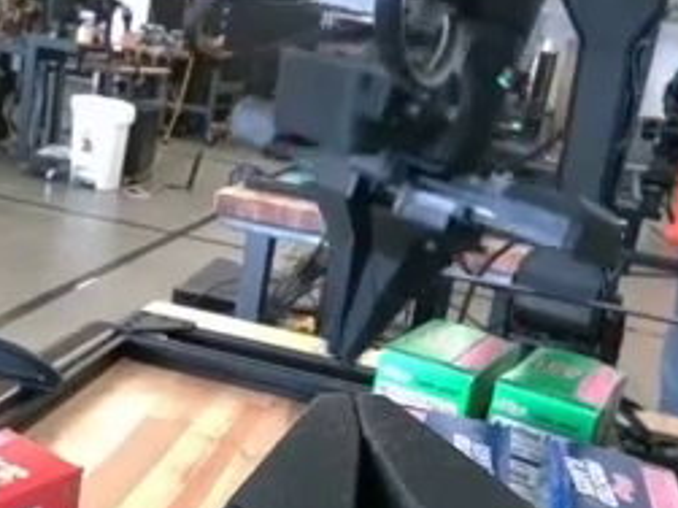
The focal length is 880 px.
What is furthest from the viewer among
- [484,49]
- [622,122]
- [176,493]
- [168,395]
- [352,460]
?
[168,395]

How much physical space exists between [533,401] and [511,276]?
33.2 centimetres

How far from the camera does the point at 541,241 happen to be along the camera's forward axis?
336 millimetres

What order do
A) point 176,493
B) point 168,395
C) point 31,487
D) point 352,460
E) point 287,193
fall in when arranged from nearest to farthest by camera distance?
point 352,460
point 31,487
point 176,493
point 168,395
point 287,193

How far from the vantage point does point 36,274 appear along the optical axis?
3.897m

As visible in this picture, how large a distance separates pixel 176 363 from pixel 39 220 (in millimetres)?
4352

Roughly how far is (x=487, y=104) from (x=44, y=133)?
5.767 meters

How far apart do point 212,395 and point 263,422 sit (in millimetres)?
62

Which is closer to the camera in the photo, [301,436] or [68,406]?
[301,436]

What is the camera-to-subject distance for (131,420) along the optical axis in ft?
2.156

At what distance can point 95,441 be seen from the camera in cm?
61.0

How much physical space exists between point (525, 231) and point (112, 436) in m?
0.398

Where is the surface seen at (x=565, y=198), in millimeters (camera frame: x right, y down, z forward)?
(84, -20, 334)

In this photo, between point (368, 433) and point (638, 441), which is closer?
point (368, 433)

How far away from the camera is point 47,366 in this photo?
2.074 feet

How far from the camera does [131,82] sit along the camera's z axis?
18.555 ft

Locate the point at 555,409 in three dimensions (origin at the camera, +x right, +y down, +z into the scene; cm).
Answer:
(8.8, 6.4, 36.4)

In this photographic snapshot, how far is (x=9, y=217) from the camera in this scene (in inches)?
188.10

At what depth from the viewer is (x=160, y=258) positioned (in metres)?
4.533

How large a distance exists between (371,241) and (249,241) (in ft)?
4.818

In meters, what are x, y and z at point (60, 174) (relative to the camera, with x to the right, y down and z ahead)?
(-1.901, -0.539, 5.863)

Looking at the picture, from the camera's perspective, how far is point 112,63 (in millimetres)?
5481

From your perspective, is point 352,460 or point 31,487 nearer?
point 352,460
